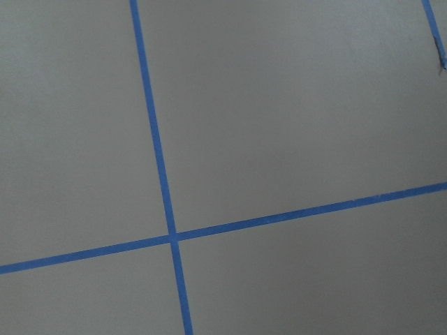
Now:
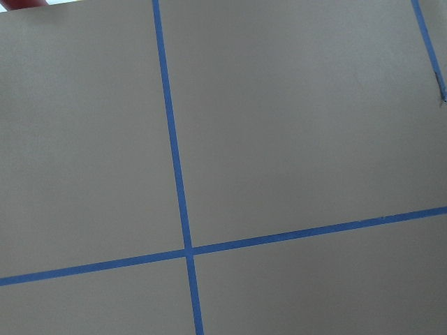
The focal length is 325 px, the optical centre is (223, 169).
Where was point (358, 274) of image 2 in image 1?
[352, 255]
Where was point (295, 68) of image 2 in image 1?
[282, 37]
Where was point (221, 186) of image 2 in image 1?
[206, 167]
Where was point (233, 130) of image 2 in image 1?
[217, 106]
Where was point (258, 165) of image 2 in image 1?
[245, 144]
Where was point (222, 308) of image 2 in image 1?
[210, 295]
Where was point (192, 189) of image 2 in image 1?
[174, 171]
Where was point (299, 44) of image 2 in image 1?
[286, 10]
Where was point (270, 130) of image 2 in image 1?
[257, 106]
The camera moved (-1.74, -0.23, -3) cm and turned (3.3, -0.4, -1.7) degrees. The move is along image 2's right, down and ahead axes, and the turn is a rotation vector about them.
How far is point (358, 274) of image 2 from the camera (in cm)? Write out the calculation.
Same point in image 1: (352, 255)
Lens distortion: small
Corrected for the turn = (352, 255) rotated by (-3.3, 0.4, 1.7) degrees = (354, 280)
Parallax in y = 280 - 274 = 6 px, too small to triangulate
Estimated depth ~ 43.0 cm
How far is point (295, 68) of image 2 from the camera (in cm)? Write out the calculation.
Same point in image 1: (282, 37)
Lens distortion: small
Corrected for the turn = (282, 37) rotated by (-3.3, 0.4, 1.7) degrees = (287, 60)
Parallax in x = 287 - 295 = -8 px, too small to triangulate
Estimated depth ~ 48.4 cm
